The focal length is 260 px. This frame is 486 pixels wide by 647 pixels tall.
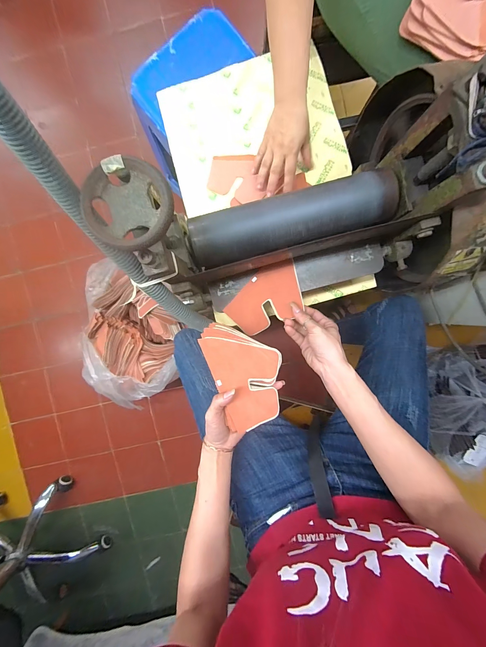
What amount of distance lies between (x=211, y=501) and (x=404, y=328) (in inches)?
18.79

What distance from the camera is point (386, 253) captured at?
17.81 inches

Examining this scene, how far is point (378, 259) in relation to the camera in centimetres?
44.9

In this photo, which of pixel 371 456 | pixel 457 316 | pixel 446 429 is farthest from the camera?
pixel 446 429

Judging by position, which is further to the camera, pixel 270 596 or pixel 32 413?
pixel 32 413

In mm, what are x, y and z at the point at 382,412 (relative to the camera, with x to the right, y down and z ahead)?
(192, 123, 363)

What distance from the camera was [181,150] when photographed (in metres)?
0.544

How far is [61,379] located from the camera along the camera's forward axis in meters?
1.074

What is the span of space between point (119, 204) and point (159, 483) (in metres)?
1.177

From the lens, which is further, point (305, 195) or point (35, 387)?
point (35, 387)

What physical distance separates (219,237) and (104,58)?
1.150 meters

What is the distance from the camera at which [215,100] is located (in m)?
0.552

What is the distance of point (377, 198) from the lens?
375 mm

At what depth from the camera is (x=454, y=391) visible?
81.1 centimetres

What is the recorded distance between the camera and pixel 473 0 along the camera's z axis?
1.243 ft

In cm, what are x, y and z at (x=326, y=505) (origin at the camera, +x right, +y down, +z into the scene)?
(11.7, 25.4, 36.7)

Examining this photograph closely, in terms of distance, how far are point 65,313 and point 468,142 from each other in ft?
4.119

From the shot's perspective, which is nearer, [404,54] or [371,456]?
[371,456]

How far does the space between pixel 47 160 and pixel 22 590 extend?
147.1 centimetres

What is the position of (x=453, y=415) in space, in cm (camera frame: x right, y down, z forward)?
(63.1, 27.5, 79.2)

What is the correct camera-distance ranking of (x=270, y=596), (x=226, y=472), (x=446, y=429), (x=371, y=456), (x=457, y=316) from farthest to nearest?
(x=446, y=429) > (x=457, y=316) > (x=226, y=472) > (x=371, y=456) > (x=270, y=596)

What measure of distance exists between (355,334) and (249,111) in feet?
1.938

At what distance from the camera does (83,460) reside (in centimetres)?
113.0
